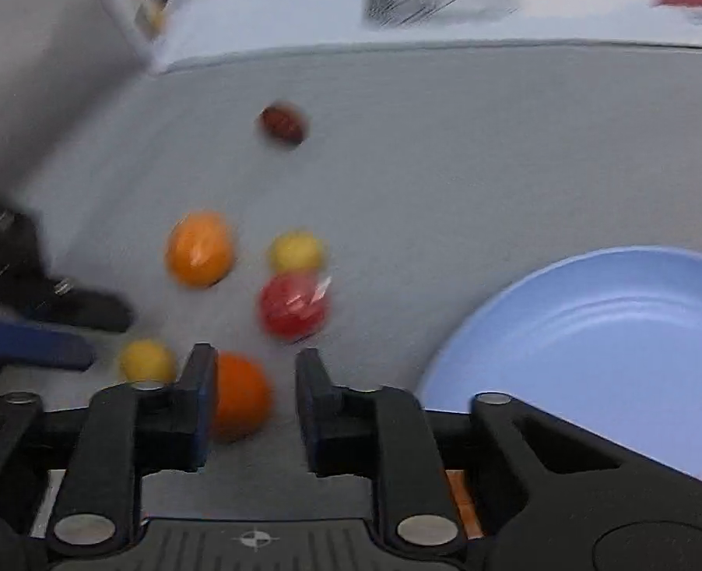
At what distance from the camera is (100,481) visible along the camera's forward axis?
0.07 metres

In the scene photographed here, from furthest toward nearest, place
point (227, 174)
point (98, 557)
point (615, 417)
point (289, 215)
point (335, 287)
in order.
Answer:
point (227, 174) → point (289, 215) → point (335, 287) → point (615, 417) → point (98, 557)

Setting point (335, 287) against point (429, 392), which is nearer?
point (429, 392)

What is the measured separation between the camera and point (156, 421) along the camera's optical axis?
0.321 ft

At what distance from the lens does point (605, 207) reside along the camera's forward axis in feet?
0.94

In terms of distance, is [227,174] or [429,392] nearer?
[429,392]

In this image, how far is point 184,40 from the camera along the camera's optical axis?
0.46 m

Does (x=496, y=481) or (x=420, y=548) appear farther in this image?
(x=496, y=481)

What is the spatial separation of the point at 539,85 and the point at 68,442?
0.34 metres

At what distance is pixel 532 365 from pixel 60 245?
0.29 metres

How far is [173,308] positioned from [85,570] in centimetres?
26.0

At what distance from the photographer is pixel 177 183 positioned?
358 millimetres

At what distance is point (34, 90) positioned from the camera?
1.060 ft

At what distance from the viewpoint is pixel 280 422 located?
0.25 metres

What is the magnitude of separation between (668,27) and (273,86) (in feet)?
0.98

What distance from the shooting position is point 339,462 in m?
0.10

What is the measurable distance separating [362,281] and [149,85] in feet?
0.89

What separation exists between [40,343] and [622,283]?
256mm

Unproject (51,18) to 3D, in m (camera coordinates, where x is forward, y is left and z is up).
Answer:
(0.330, 0.200, 0.180)

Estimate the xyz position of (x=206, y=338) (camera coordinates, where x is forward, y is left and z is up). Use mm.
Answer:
(286, 71, -27)

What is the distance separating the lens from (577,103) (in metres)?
0.33

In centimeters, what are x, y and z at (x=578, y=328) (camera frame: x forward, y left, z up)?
(24.6, -10.1, -2.0)

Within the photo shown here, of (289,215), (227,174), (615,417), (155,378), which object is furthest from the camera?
(227,174)
